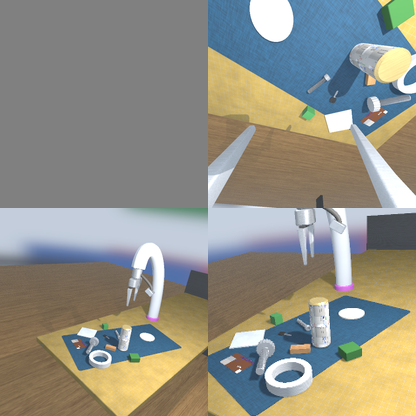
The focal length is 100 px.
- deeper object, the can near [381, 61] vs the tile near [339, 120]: tile
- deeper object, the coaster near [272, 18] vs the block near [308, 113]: block
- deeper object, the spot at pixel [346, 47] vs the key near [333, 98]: key near [333, 98]
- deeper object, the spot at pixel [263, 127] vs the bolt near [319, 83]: spot at pixel [263, 127]
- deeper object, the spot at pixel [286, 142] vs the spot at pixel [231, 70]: spot at pixel [286, 142]
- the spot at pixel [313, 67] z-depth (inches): 11.2
